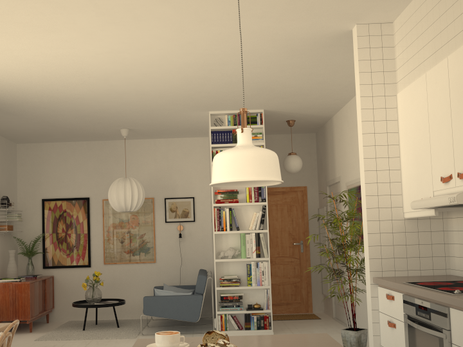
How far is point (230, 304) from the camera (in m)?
7.34
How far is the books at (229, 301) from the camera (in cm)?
735.7
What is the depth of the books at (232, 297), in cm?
736.2
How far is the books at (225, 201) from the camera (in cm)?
744.6
